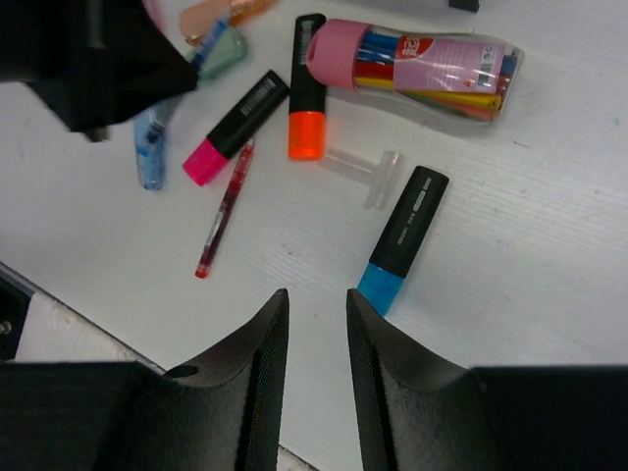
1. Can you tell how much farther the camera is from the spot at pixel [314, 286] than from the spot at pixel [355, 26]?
5.4 centimeters
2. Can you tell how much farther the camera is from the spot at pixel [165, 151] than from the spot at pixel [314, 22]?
5.9 centimeters
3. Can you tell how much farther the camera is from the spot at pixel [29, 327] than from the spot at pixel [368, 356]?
29.9 centimeters
